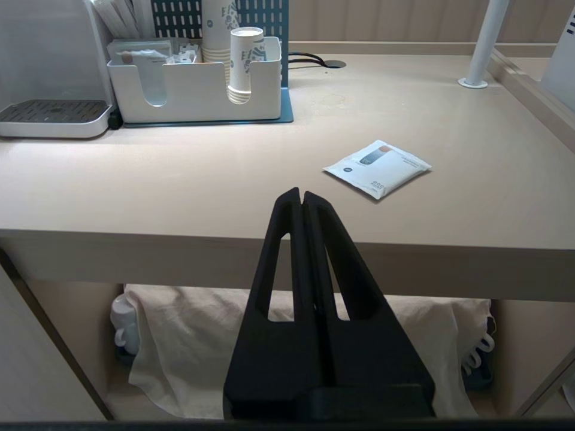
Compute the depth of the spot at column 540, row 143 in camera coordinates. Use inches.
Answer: The camera is 24.7 inches from the spot at column 540, row 143.
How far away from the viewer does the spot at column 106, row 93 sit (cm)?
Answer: Estimated at 65.2 centimeters.
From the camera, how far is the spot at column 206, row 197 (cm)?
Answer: Looks like 50.7 centimeters.
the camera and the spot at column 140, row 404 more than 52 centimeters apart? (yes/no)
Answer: Yes
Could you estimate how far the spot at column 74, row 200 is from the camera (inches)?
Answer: That's 19.5 inches.
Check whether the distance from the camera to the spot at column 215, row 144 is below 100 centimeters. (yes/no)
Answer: Yes
